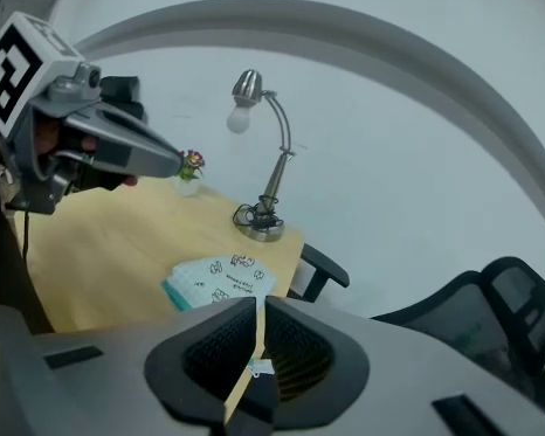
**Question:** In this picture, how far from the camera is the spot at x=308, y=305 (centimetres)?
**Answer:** 9.5 centimetres

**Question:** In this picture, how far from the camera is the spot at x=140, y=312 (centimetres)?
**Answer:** 20.4 centimetres

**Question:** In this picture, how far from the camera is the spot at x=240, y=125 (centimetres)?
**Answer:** 32.1 centimetres

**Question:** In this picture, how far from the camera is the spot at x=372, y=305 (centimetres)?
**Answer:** 86.8 centimetres

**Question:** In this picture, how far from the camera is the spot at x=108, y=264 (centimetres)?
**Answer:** 23.6 centimetres

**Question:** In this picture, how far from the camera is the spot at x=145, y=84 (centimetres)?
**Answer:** 71.4 centimetres

